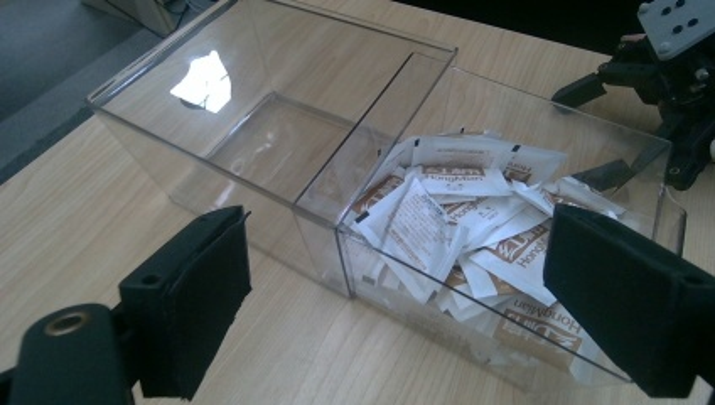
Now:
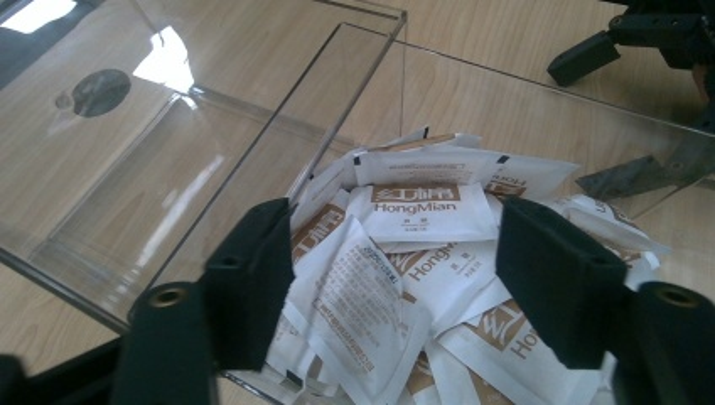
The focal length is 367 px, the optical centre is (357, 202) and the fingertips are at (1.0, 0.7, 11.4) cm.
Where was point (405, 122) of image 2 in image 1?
[447, 124]
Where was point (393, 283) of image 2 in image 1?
[442, 216]
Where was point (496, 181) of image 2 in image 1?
[510, 168]
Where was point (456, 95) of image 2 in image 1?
[483, 108]
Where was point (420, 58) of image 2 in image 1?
[462, 81]
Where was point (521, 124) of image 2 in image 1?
[532, 129]
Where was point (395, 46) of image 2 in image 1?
[449, 70]
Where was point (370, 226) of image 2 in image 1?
[424, 185]
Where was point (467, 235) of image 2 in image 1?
[490, 193]
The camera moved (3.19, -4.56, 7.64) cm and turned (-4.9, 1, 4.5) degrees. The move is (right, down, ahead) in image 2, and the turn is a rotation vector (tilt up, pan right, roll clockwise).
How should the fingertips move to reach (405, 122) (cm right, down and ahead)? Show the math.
Same point in image 1: (447, 124)
Lens distortion: small
Corrected for the turn = (447, 124) rotated by (4.9, -1, -4.5) degrees = (434, 84)
Disparity in y = 84 - 122 = -38 px
Pixels from centre = 84 - 202 = -118 px
Depth = (focal length * move down - pixels from centre * move ahead) / disparity = (367 * (-4.56) - (-118) * 7.64) / (-38) = (-1673.52 - (-901.52)) / (-38) = -772 / (-38) = 20.3 cm
Right of the camera = (x - centre x) * depth / focal length = (405 - 357) * 20.3 / 367 = 2.7 cm
Down from the camera = (y - centre y) * depth / focal length = (122 - 202) * 20.3 / 367 = -4.4 cm
Offset = (right, down, depth) - fingertips = (2.7, -4.4, 20.3) - (1.0, 0.7, 11.4) = (1.7, -5.1, 8.9) cm
Would closing now pinch that exact spot? no
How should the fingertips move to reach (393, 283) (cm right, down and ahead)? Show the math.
Same point in image 1: (442, 216)
Lens distortion: small
Corrected for the turn = (442, 216) rotated by (4.9, -1, -4.5) degrees = (435, 178)
Disparity in y = 178 - 283 = -105 px
Pixels from centre = 178 - 202 = -24 px
Depth = (focal length * move down - pixels from centre * move ahead) / disparity = (367 * (-4.56) - (-24) * 7.64) / (-105) = (-1673.52 - (-183.36)) / (-105) = -1490.16 / (-105) = 14.2 cm
Right of the camera = (x - centre x) * depth / focal length = (393 - 357) * 14.2 / 367 = 1.4 cm
Down from the camera = (y - centre y) * depth / focal length = (283 - 202) * 14.2 / 367 = 3.1 cm
Offset = (right, down, depth) - fingertips = (1.4, 3.1, 14.2) - (1.0, 0.7, 11.4) = (0.4, 2.4, 2.8) cm
Would closing now pinch that exact spot? no
